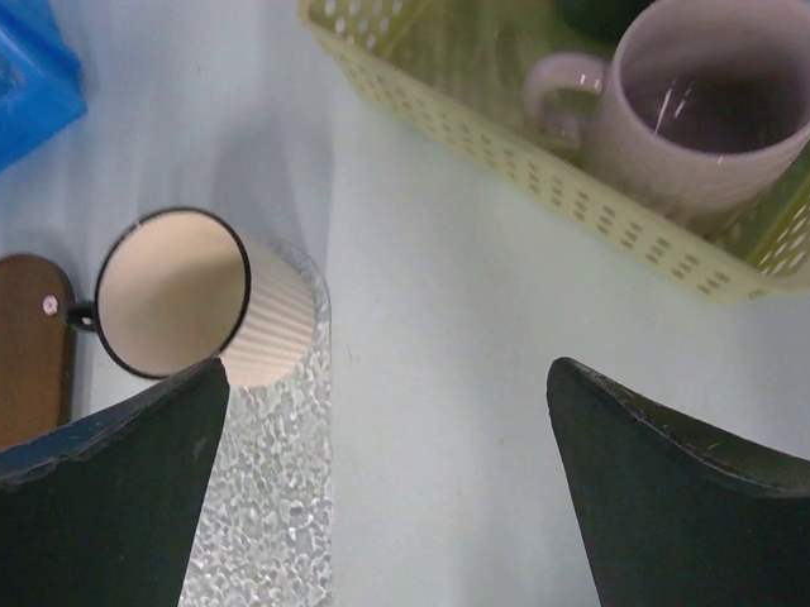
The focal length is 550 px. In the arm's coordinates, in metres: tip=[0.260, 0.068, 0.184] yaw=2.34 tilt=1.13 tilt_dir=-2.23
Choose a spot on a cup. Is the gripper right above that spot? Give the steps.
Cup: pixel (201, 297)
Spot straight below the gripper: (474, 399)
Gap right in the image: about -0.156 m
Gap up in the image: about 0.060 m
Image right, in the arm's axes = (cos(yaw), sin(yaw)) = (cos(2.34), sin(2.34)) = (-0.696, 0.718)
Image up, in the arm's axes = (-sin(yaw), cos(yaw)) = (-0.718, -0.696)
Move = gap right * image right + gap up * image up = -0.156 * (-0.696, 0.718) + 0.060 * (-0.718, -0.696) = (0.065, -0.154) m
Goal = tip + move = (0.260, 0.068) + (0.065, -0.154) = (0.325, -0.086) m
Length of the move = sqrt(0.065^2 + (-0.154)^2) = 0.167 m
Lined up (within 0.02 m)? 0.167 >= 0.02, so no
